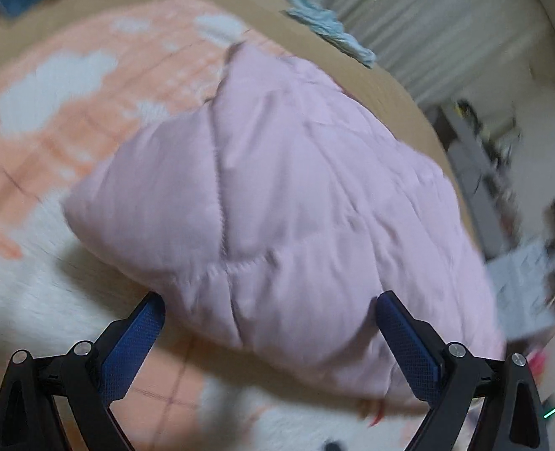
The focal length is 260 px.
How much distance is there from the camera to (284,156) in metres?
0.100

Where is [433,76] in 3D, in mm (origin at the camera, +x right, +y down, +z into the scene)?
(1588, -1487, 1936)

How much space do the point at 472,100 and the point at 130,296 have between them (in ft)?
10.668

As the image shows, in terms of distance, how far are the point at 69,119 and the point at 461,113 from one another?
10.139ft

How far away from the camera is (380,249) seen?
0.112 metres

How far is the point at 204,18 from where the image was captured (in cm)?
31.6

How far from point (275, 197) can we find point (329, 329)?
5.7 centimetres

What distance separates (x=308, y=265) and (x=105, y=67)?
0.265 m

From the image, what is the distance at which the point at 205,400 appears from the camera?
12.0cm

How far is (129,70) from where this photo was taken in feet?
0.647

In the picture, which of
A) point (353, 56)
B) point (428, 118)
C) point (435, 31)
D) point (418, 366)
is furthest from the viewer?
point (428, 118)

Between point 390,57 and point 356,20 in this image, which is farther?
point 390,57

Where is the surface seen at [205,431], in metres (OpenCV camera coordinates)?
(-0.040, 0.118, 0.110)

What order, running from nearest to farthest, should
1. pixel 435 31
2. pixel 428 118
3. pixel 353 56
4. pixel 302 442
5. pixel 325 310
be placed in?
pixel 325 310 < pixel 302 442 < pixel 353 56 < pixel 435 31 < pixel 428 118

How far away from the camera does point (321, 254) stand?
100 millimetres

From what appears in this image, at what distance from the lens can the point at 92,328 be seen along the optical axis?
0.096m

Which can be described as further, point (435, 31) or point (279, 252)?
point (435, 31)

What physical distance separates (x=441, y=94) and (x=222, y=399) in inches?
117.47

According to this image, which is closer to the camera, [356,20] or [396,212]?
[396,212]

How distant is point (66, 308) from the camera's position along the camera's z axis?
9.2 centimetres

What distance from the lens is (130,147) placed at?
0.291ft

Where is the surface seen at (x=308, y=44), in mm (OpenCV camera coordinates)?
(88, -487, 571)
